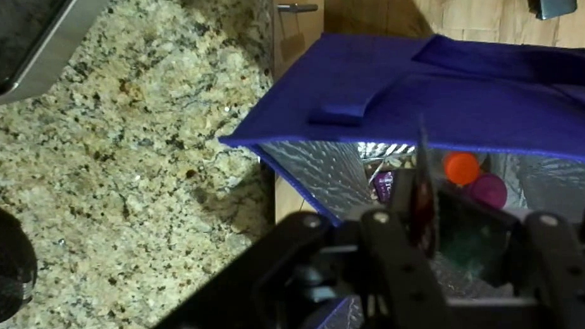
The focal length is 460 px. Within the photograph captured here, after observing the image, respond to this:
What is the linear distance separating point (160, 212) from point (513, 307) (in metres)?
0.42

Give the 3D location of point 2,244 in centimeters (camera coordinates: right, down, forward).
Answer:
(-28.6, 7.9, 49.0)

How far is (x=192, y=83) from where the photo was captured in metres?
0.43

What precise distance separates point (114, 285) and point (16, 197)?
131mm

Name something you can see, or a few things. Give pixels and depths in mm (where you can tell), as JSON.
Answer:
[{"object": "orange cap", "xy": [461, 167]}, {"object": "table", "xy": [153, 135], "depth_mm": 448}, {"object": "blue bag", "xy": [513, 107]}, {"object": "purple cap", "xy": [488, 190]}]

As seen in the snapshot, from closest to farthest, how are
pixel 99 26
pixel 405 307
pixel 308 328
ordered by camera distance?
1. pixel 405 307
2. pixel 308 328
3. pixel 99 26

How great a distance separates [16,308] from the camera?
0.52 metres

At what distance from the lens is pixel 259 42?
406 millimetres

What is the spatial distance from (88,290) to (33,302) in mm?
67

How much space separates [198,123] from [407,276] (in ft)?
1.20

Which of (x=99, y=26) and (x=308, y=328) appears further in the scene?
(x=99, y=26)

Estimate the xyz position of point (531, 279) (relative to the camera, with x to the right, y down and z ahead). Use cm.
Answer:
(5.1, 2.5, 9.6)

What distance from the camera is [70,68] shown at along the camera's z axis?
17.21 inches

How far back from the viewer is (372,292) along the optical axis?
0.357 ft

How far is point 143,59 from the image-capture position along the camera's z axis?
426mm

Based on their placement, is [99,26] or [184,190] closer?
[99,26]

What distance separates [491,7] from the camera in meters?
1.13

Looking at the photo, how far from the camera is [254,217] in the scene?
1.519 ft
